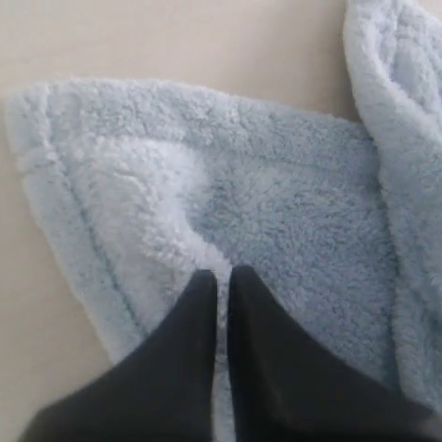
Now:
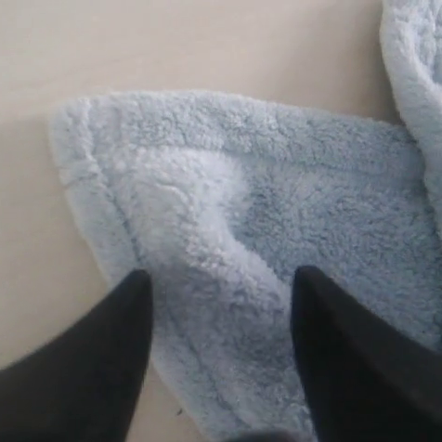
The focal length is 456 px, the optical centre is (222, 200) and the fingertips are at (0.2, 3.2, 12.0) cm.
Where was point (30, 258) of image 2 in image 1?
out of view
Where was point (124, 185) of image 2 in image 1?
[82, 174]
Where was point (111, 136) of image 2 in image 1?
[70, 124]
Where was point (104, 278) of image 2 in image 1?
[60, 267]
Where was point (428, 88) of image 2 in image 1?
[385, 87]
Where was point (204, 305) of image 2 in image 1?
[159, 294]
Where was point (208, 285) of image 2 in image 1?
[163, 275]
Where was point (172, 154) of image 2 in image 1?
[132, 144]
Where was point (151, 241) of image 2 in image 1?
[108, 231]
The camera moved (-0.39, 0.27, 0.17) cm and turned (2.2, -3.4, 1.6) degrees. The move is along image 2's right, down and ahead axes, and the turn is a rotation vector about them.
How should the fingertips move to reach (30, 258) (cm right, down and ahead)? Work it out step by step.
Match in image 1: out of view, so can't triangulate
Depth by eye: about 12.9 cm
Right of the camera = (x - centre x) * depth / focal length = (30 - 222) * 12.9 / 456 = -5.4 cm
Down from the camera = (y - centre y) * depth / focal length = (258 - 200) * 12.9 / 456 = 1.6 cm
From the fingertips = (right, down, depth) - fingertips = (-5.4, 1.6, 12.9) - (0.2, 3.2, 12.0) = (-5.6, -1.6, 0.9) cm
Between the fingers? no
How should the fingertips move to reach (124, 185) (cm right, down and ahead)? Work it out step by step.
Match in image 1: (82, 174)
Lens distortion: small
Corrected for the turn = (82, 174) rotated by (-2.2, 3.4, -1.6) degrees = (111, 195)
Parallax in x = 111 - 124 = -13 px
Pixels from centre = 111 - 222 = -111 px
Depth = (focal length * move right - pixels from centre * move ahead) / parallax = (456 * (-0.39) - (-111) * 0.17) / (-13) = (-177.84 - (-18.87)) / (-13) = -158.97 / (-13) = 12.2 cm
Right of the camera = (x - centre x) * depth / focal length = (124 - 222) * 12.2 / 456 = -2.6 cm
Down from the camera = (y - centre y) * depth / focal length = (185 - 200) * 12.2 / 456 = -0.4 cm
From the fingertips = (right, down, depth) - fingertips = (-2.6, -0.4, 12.2) - (0.2, 3.2, 12.0) = (-2.8, -3.6, 0.2) cm
Between the fingers? no
